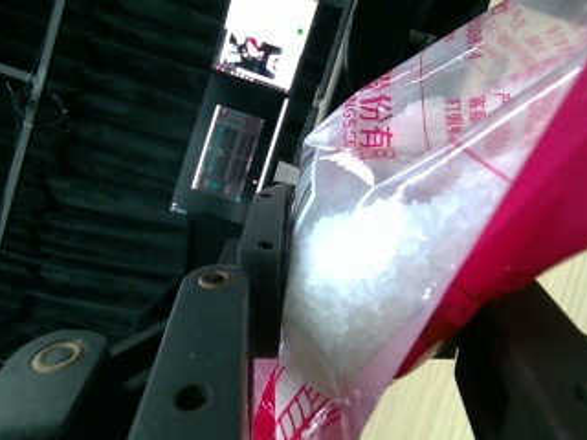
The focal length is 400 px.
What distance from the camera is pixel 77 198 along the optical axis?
2.118 meters

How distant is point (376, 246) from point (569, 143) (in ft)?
0.111

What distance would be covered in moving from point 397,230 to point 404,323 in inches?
0.64

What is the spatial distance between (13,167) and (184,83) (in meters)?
0.967

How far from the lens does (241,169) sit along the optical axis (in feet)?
5.705

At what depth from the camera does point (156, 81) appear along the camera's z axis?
2045 millimetres

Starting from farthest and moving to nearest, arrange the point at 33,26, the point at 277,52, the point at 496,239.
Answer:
the point at 33,26 > the point at 277,52 > the point at 496,239

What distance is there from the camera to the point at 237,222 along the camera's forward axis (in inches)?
69.44

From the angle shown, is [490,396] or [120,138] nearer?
[490,396]

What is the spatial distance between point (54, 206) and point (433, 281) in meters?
2.415

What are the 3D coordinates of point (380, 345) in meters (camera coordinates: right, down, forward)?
(0.016, 0.023, 0.071)

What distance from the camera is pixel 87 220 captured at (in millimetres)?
2130

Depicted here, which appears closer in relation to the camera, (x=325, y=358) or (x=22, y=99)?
(x=325, y=358)

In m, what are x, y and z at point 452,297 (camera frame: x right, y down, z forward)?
(0.026, 0.013, 0.063)

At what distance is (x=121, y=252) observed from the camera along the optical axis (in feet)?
7.063

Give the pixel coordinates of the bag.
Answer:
[474,184]

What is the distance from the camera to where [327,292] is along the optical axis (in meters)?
0.077

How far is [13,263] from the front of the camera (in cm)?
215.1
